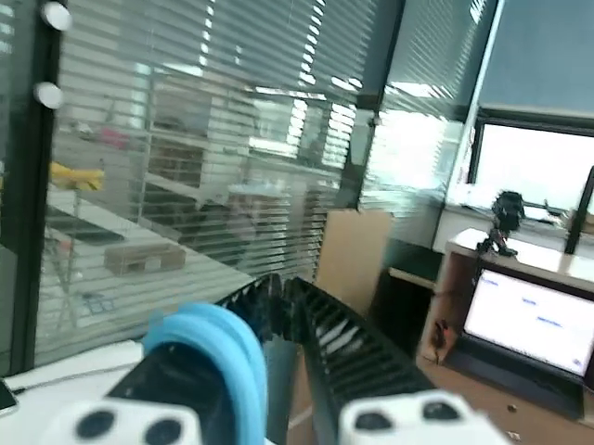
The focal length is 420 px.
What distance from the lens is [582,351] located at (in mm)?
1085

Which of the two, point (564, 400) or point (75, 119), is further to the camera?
point (564, 400)

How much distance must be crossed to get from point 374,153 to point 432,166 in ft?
1.590

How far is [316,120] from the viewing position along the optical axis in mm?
1001

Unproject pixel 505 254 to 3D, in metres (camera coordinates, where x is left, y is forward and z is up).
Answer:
(-0.517, 1.025, -0.090)

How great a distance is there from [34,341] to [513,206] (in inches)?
40.08

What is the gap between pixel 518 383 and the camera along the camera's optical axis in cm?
108.1

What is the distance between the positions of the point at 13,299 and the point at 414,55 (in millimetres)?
1180

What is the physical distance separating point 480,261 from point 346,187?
39.9 cm

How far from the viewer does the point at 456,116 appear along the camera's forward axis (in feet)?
5.492

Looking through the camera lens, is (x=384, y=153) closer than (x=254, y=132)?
No

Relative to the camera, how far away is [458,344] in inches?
48.99

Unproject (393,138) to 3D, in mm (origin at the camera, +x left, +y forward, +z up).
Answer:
(-313, 1314, 247)

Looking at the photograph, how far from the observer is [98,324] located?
73.7cm

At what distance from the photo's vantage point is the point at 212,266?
0.885 metres

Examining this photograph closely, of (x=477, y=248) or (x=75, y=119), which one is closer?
(x=75, y=119)

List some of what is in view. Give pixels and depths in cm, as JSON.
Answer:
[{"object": "laptop", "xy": [535, 324], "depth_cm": 113.3}]

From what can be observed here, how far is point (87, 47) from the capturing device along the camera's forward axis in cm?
56.1
